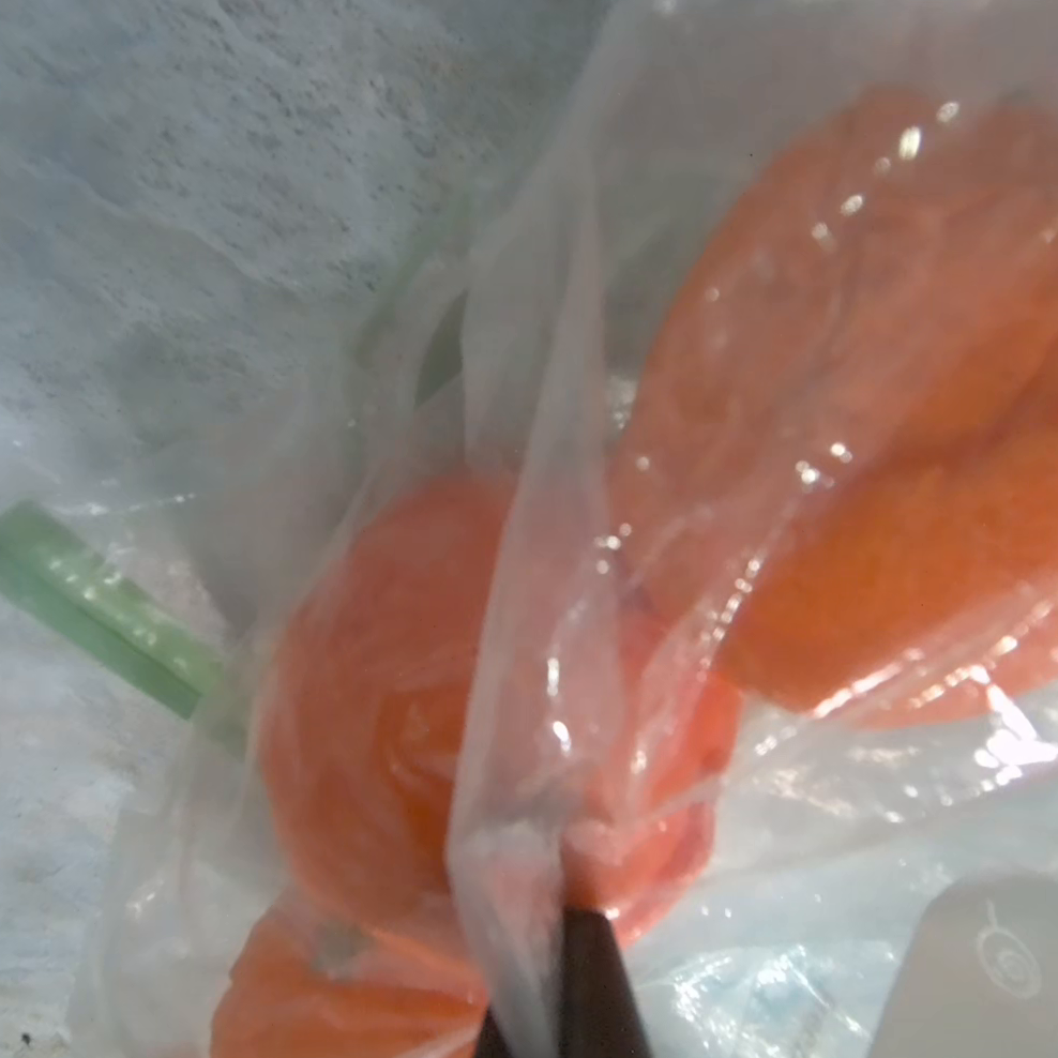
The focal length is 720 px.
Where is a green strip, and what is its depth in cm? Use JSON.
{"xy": [20, 555], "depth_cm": 13.2}
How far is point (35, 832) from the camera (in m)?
0.154
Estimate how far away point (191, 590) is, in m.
0.139
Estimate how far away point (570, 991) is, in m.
0.079
